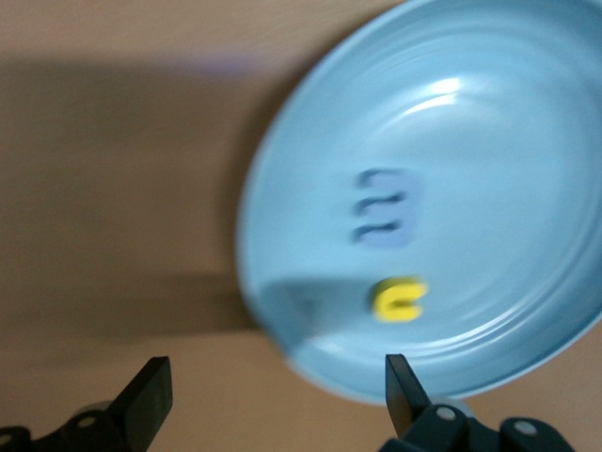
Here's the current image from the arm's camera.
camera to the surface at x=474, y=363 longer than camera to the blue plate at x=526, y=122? yes
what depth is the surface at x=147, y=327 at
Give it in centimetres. roughly 18.0 centimetres
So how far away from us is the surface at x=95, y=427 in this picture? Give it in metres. roughly 0.100 metres
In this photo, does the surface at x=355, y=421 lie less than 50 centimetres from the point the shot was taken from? yes
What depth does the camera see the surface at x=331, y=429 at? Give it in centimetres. roughly 23.1 centimetres
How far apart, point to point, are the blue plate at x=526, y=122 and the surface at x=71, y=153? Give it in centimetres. roughly 19.3 centimetres
